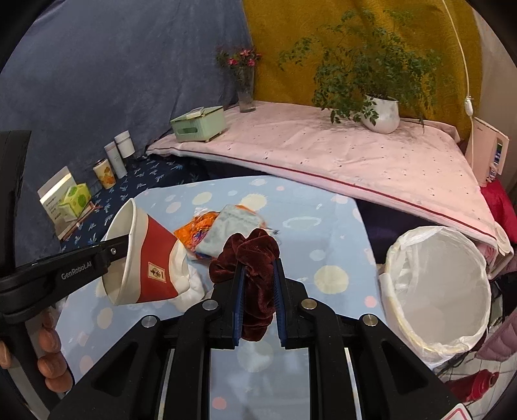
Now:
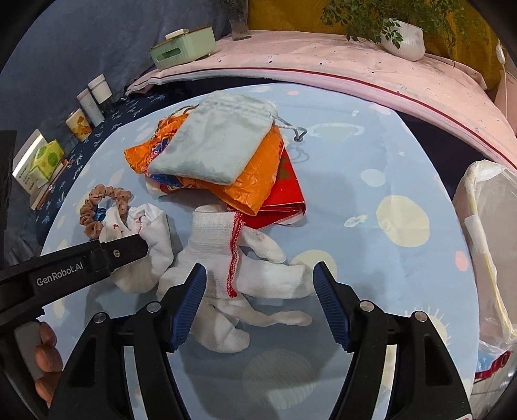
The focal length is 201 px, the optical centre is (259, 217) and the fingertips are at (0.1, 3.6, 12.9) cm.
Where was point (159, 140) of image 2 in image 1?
[197, 230]
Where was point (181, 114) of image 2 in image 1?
[208, 216]
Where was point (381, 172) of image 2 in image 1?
[323, 251]
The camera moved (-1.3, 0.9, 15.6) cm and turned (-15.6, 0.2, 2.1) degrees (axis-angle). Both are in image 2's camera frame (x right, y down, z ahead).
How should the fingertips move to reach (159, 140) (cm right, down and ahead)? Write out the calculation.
Match in image 1: (197, 230)
Lens distortion: too large to triangulate
Estimated depth ≈ 15.5 cm
Right of the camera ≈ -9.1 cm
Down from the camera ≈ -7.0 cm
Offset = (right, down, depth) - fingertips = (-9.1, -7.0, 15.5) - (0.1, 3.6, 12.9) = (-9.2, -10.6, 2.6) cm
Between the fingers? no
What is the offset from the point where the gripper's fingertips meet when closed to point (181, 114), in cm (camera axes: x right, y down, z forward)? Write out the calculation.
Match in image 1: (208, 216)
Lens distortion: too large to triangulate
Estimated depth ≈ 16.5 cm
Right of the camera ≈ -7.5 cm
Down from the camera ≈ -9.9 cm
Offset = (right, down, depth) - fingertips = (-7.5, -9.9, 16.5) - (0.1, 3.6, 12.9) = (-7.6, -13.5, 3.6) cm
Between the fingers? no
